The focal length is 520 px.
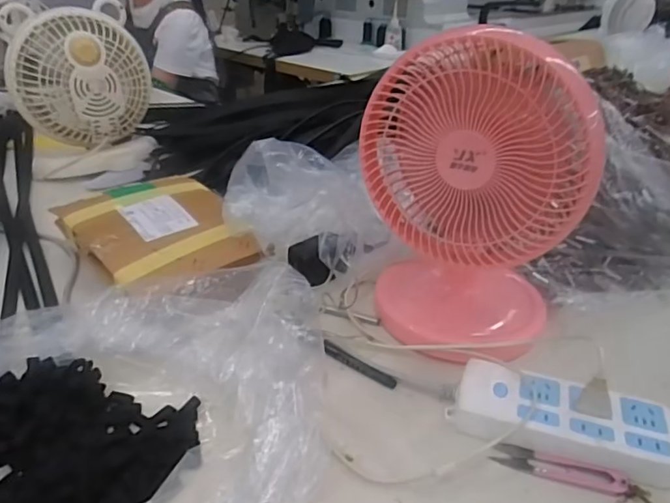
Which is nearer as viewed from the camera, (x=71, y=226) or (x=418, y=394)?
(x=418, y=394)

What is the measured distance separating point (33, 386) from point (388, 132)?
1.279ft

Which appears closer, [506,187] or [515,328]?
[506,187]

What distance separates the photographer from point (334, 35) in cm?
234.4

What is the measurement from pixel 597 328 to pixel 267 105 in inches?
31.08

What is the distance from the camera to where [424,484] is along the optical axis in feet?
1.368

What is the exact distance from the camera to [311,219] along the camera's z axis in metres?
0.698

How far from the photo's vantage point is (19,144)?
1017mm

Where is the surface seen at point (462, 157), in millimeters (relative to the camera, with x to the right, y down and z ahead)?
(116, -86, 477)

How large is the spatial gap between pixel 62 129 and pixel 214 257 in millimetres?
444

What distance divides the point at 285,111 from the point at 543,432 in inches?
31.98

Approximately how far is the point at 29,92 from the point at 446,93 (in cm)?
71.1

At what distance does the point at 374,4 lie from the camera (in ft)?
7.197

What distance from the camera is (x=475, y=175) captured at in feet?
1.561

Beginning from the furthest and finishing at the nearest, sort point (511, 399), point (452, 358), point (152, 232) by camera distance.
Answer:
point (152, 232) > point (452, 358) > point (511, 399)

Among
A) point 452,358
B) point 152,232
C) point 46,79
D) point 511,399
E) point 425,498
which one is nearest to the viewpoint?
point 425,498

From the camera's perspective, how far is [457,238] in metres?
0.504

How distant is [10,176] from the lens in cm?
90.8

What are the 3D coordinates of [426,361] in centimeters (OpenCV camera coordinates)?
(9.4, 11.2, 53.4)

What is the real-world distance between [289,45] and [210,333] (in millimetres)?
1840

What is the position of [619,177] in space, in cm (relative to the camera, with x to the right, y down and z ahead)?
(36.4, -9.5, 66.6)

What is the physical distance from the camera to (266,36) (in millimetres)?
2347

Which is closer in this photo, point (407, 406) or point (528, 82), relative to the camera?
point (528, 82)
